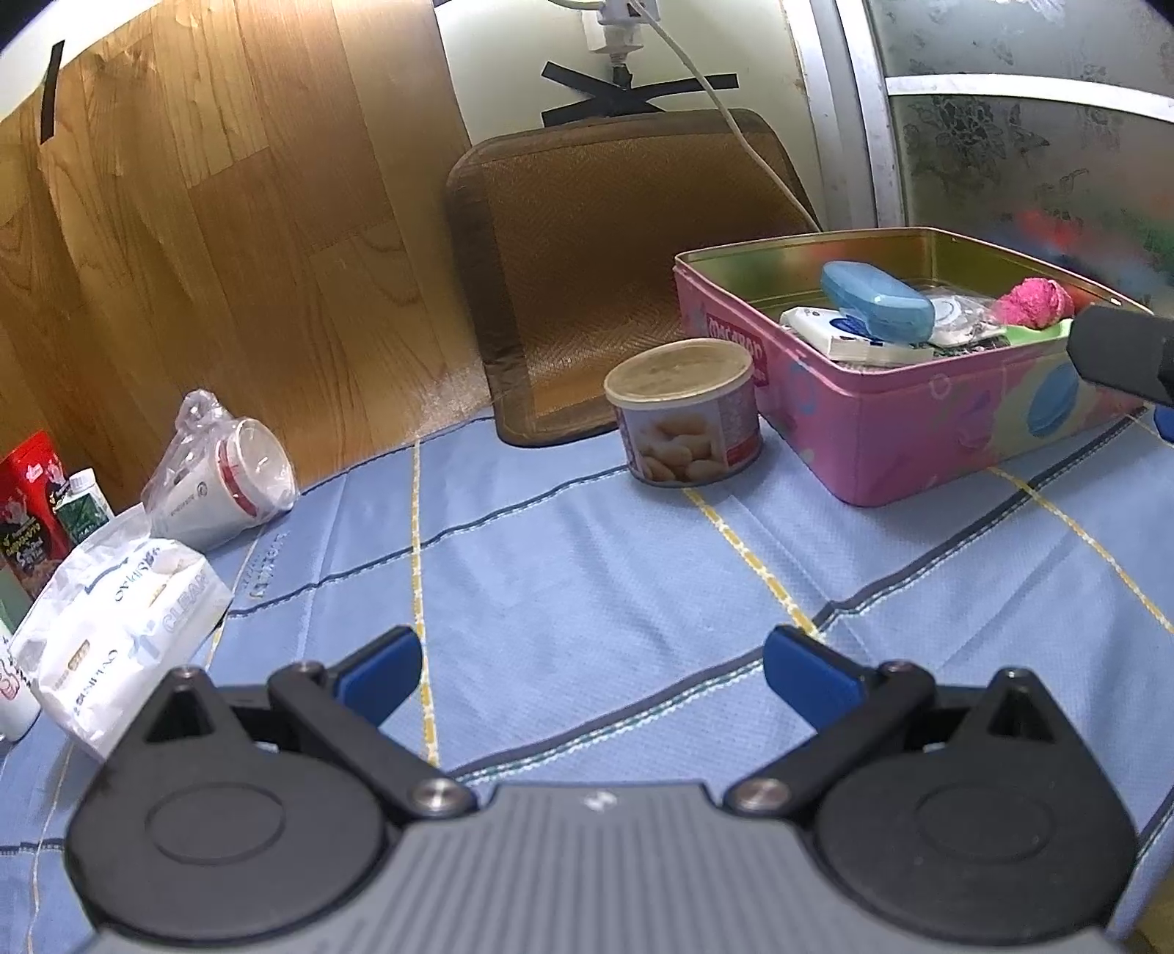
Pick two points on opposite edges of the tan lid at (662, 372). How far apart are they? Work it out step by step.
Physical size ≈ 8.4 cm
Endpoints: (604, 380), (751, 361)
Size in the image = √((751 − 604)² + (380 − 361)²) = 148 px
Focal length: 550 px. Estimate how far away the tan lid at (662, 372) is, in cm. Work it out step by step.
Depth = focal length × physical size / size in the image = 550 × 8.4 / 148 = 31.2 cm
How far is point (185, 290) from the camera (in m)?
0.37
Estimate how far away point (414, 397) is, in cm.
48.4
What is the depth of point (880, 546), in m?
0.22
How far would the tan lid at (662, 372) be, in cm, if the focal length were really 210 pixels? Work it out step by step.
Depth = focal length × physical size / size in the image = 210 × 8.4 / 148 = 11.9 cm
